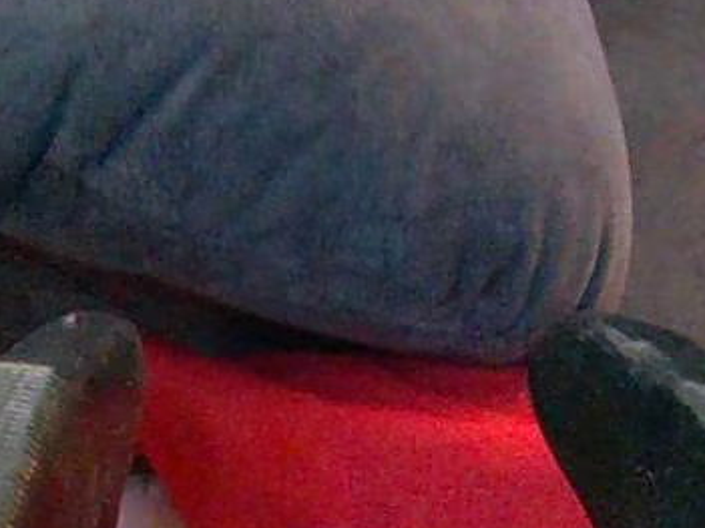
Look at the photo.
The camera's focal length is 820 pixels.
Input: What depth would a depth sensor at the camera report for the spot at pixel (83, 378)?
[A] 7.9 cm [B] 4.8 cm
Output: [A]
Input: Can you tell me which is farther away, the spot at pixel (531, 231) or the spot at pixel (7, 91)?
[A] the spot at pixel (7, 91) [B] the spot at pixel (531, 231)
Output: [B]
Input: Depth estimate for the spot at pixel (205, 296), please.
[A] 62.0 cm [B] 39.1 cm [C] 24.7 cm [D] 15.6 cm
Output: [C]
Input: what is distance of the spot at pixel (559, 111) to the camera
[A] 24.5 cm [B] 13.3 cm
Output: [A]
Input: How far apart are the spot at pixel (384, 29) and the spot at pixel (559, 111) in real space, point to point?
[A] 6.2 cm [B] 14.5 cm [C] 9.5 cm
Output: [A]
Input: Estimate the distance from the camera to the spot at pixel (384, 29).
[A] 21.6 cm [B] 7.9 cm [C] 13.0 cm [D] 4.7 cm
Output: [A]
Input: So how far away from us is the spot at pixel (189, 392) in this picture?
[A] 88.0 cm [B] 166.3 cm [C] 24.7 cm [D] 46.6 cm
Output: [C]
